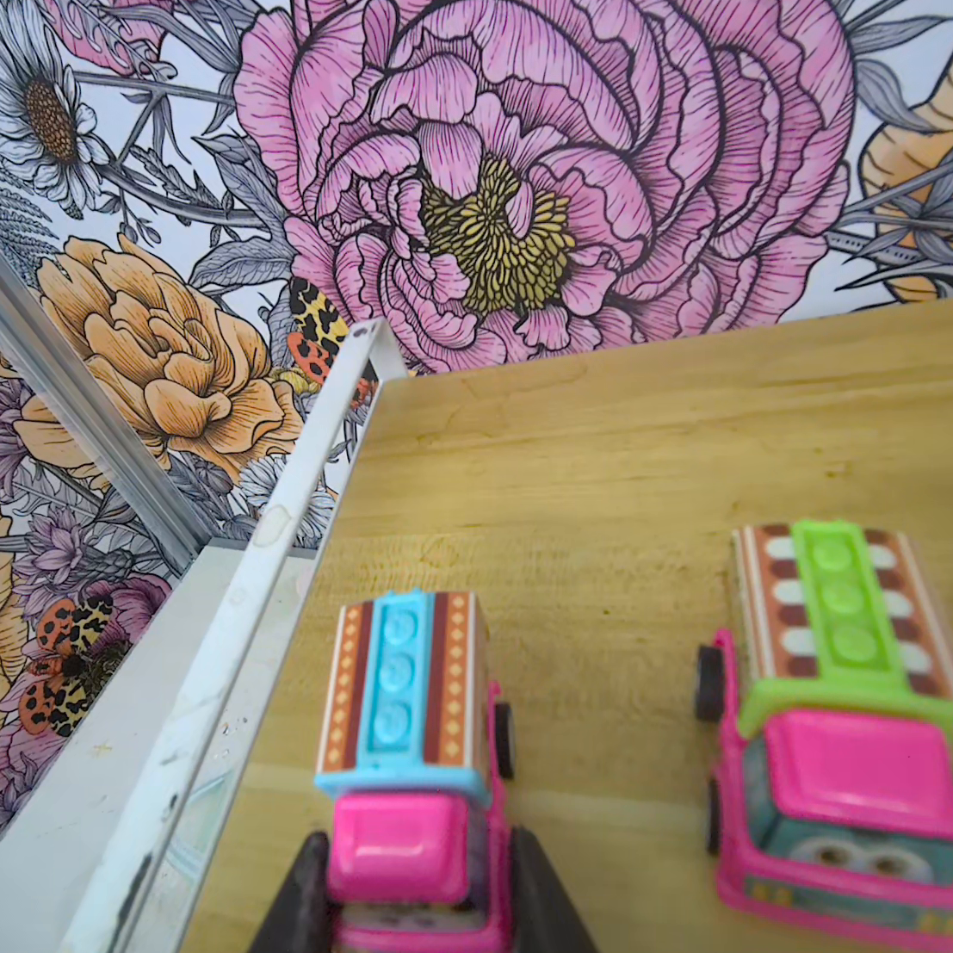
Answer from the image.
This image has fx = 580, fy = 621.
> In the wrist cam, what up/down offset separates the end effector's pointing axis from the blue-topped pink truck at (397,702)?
Move 2.7 cm up.
